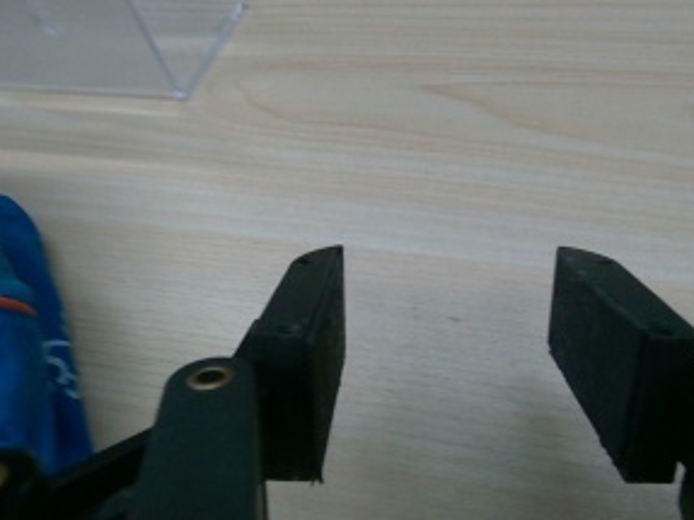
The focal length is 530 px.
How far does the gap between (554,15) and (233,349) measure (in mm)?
170

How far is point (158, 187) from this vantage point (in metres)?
0.175

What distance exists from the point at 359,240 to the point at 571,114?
0.269 feet

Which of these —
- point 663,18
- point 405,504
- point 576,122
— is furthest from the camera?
point 663,18

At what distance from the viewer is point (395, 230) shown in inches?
5.87

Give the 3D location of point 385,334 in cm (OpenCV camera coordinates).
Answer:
(1.0, 1.9, 13.1)

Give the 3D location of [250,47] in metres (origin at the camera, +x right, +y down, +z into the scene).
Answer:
(-0.038, -0.084, 0.212)

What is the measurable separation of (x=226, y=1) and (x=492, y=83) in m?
0.128

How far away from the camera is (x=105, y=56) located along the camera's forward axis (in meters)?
0.193

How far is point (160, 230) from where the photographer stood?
164mm

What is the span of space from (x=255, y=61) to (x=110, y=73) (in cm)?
5.2

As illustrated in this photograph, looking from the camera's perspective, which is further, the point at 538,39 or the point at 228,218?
the point at 538,39

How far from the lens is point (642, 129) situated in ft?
0.507

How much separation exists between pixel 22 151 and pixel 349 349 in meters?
0.145

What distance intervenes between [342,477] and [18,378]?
6.8 centimetres

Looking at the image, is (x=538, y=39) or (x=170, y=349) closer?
(x=170, y=349)

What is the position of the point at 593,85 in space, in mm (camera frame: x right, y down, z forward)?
(84, -59, 169)

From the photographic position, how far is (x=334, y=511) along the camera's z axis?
11.1 cm

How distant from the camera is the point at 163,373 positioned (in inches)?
5.39

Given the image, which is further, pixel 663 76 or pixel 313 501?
pixel 663 76

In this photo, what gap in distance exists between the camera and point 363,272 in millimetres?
143

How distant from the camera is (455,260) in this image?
0.460ft

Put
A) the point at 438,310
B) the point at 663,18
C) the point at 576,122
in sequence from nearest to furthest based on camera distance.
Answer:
the point at 438,310 < the point at 576,122 < the point at 663,18
